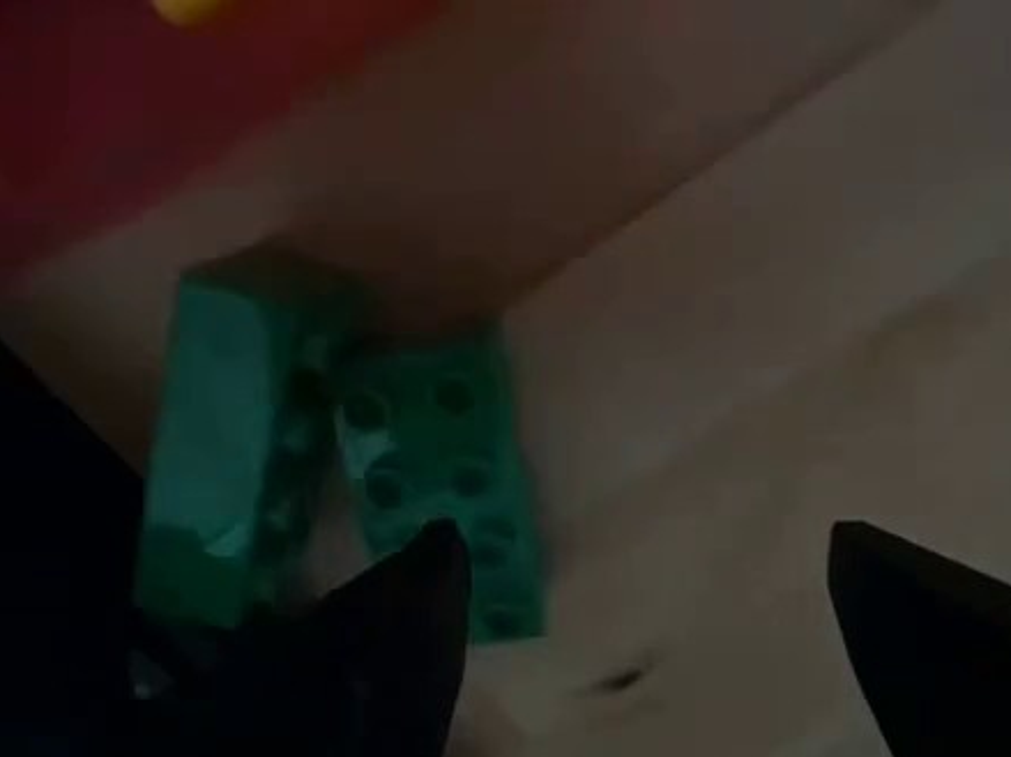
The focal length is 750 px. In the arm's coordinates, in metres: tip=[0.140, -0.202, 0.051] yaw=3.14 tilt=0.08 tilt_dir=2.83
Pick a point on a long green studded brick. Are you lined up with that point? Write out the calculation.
Long green studded brick: pixel (434, 459)
Spot straight below the gripper: (614, 406)
Offset right in the picture ~ -0.038 m
Offset up in the picture ~ -0.003 m
Picture right, in the arm's axes = (cos(yaw), sin(yaw)) = (cos(3.14), sin(3.14)) = (-1.000, 0.002)
Picture up, in the arm's axes = (-sin(yaw), cos(yaw)) = (-0.002, -1.000)
Move = offset right * picture right + offset up * picture up = -0.038 * (-1.000, 0.002) + (-0.003) * (-0.002, -1.000) = (0.038, 0.003) m
Goal = tip + move = (0.140, -0.202) + (0.038, 0.003) = (0.178, -0.199) m
Distance to move = sqrt(0.038**2 + 0.003**2) = 0.038 m
Lined up (within 0.02 m)? 0.038 >= 0.02, so no
